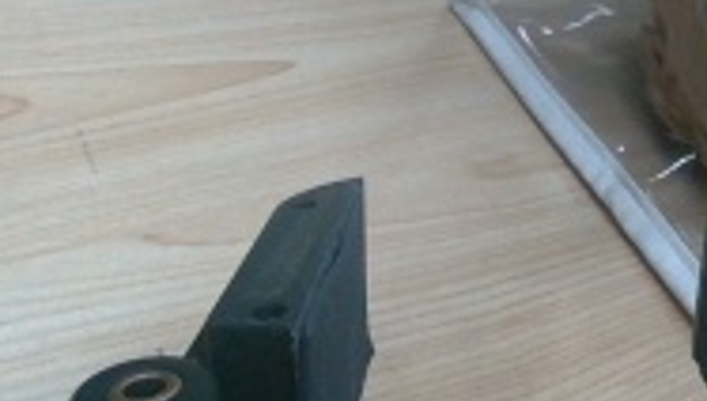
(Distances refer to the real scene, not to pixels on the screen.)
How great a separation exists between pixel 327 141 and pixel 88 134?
6.0cm

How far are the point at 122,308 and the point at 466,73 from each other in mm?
129

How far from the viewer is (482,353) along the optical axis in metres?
0.192

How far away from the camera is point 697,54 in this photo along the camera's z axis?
0.213 meters

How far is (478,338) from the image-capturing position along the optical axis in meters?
0.195

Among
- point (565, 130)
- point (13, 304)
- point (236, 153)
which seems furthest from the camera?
point (565, 130)

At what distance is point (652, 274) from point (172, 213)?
0.127 meters

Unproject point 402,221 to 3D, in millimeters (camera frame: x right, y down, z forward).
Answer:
(14, 6, 215)

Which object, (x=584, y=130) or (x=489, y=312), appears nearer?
(x=489, y=312)

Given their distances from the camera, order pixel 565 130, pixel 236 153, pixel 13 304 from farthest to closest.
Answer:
pixel 565 130 → pixel 236 153 → pixel 13 304

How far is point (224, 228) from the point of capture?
0.203 meters

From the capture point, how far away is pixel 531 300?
20.4cm

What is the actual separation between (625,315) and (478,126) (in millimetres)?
72

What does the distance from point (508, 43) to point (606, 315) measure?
0.332ft

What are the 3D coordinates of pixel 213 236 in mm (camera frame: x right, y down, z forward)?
(-33, 9, 202)

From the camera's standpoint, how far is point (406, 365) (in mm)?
187

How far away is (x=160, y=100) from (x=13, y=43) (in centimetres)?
4.2

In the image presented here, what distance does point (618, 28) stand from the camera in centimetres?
28.9

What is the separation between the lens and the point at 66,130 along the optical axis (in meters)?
0.215

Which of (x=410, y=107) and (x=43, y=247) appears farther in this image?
(x=410, y=107)

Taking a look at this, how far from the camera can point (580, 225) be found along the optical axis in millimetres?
224

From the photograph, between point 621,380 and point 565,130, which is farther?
point 565,130

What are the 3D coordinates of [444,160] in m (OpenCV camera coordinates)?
(0.026, -0.011, 0.231)
